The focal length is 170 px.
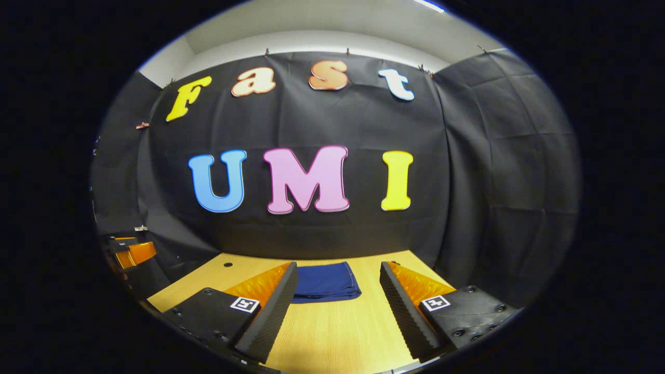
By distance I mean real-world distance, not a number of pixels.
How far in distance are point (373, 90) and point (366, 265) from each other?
1.009m

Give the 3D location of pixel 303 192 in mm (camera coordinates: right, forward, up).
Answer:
(-127, 691, -9)

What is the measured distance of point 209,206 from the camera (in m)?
0.642

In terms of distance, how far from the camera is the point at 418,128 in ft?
2.469

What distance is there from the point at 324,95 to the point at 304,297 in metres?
0.969

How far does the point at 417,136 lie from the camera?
0.754 metres

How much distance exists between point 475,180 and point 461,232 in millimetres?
346

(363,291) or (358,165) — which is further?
(358,165)

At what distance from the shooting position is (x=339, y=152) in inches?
27.45

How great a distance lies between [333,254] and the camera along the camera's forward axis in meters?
0.777

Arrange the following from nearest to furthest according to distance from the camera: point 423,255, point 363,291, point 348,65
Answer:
point 363,291 → point 348,65 → point 423,255

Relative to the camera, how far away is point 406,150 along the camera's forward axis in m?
0.749

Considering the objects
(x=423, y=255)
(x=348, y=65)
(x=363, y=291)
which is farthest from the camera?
(x=423, y=255)

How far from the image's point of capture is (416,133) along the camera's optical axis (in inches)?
29.64

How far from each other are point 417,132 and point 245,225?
3.356 ft

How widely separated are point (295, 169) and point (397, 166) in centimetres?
47.0

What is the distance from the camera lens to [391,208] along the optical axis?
2.483 ft

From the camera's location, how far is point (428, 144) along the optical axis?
76.6 cm

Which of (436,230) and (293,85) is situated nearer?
(293,85)

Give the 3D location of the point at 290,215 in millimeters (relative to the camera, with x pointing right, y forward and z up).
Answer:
(-188, 706, -121)

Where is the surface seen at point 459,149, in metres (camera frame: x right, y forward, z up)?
(0.725, 0.726, 0.273)

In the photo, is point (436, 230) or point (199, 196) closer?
point (199, 196)

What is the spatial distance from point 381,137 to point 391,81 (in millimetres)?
440
